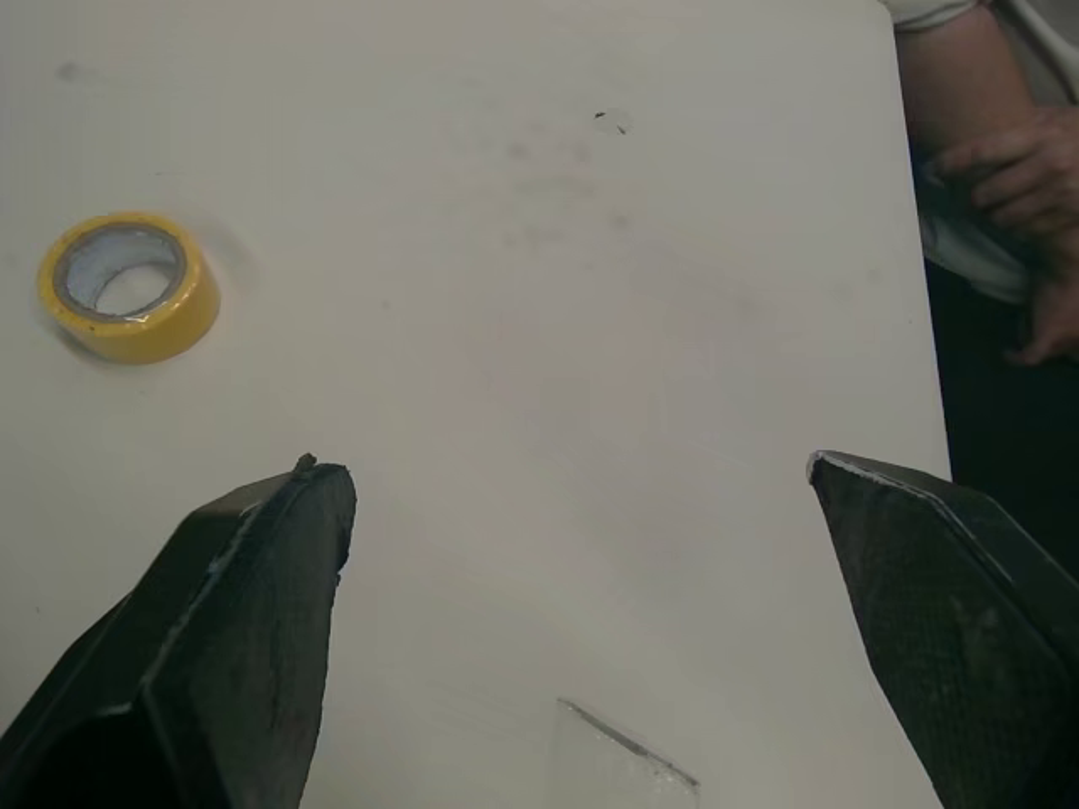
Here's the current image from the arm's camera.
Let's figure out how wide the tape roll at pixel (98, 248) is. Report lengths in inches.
1.9
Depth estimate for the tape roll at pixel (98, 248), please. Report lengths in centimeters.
20.7
